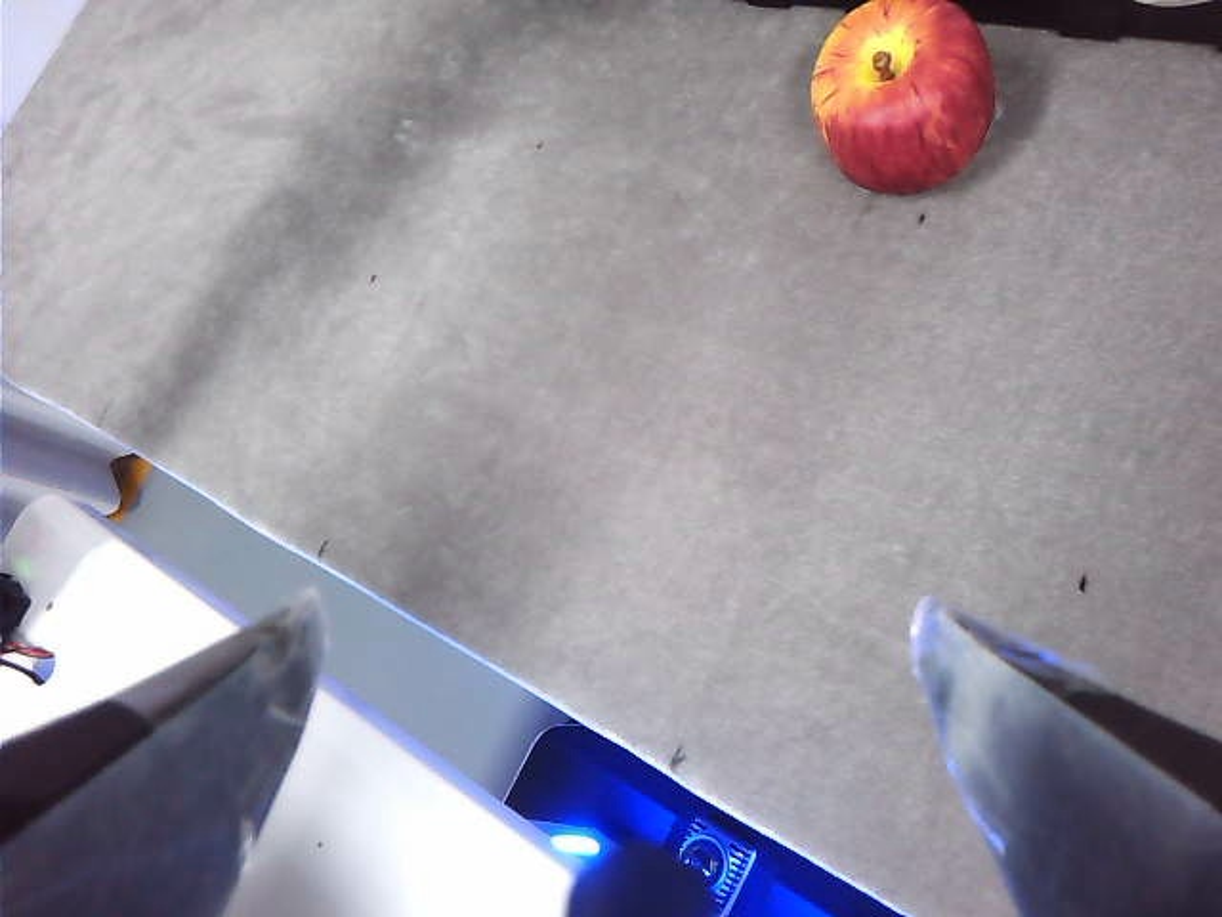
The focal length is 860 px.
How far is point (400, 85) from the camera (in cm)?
55.1
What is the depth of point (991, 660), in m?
0.112
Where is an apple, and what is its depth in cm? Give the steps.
Pixel: (902, 81)
Edges: (812, 96), (993, 96)
Span in the image = 993 - 812 = 181 px
Physical span ~ 6.9 cm
Distance = focal length * physical span / span in the image = 860 * 6.9 / 181 = 32.8 cm
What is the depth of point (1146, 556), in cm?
30.0
